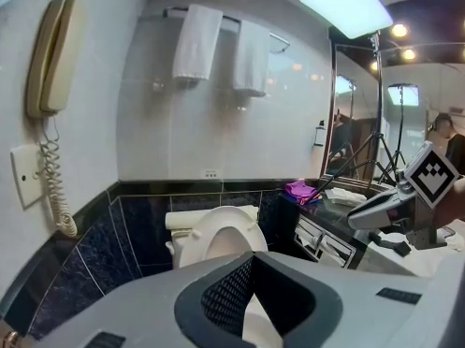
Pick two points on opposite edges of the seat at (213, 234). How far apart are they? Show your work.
Real size ≈ 27.8 cm
Edges: (186, 239), (259, 226)
Apparent size = sqrt((259 - 186)^2 + (239 - 226)^2) = 74 px
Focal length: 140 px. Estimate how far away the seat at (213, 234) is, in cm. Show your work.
Distance = focal length * real size / apparent size = 140 * 27.8 / 74 = 52.6 cm
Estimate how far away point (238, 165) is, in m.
0.679
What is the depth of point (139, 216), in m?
0.533
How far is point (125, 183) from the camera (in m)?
0.476
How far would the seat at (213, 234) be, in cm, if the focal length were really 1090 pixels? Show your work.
Distance = focal length * real size / apparent size = 1090 * 27.8 / 74 = 409.5 cm
